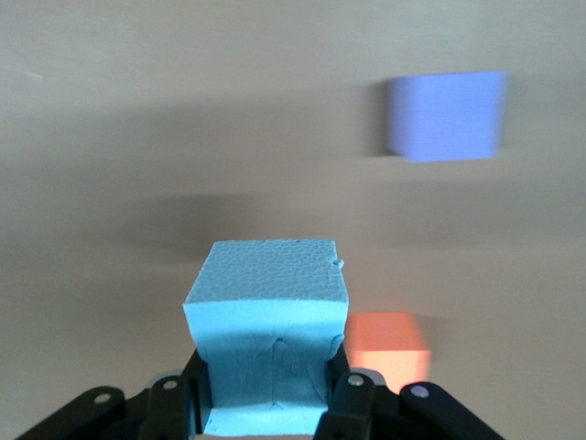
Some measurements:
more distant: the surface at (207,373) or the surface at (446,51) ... the surface at (446,51)
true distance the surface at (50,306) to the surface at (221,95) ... 0.314 m
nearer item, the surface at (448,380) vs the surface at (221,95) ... the surface at (221,95)
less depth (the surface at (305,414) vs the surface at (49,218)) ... the surface at (305,414)
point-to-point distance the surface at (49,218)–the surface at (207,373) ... 0.320 m
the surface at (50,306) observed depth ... 0.403 m
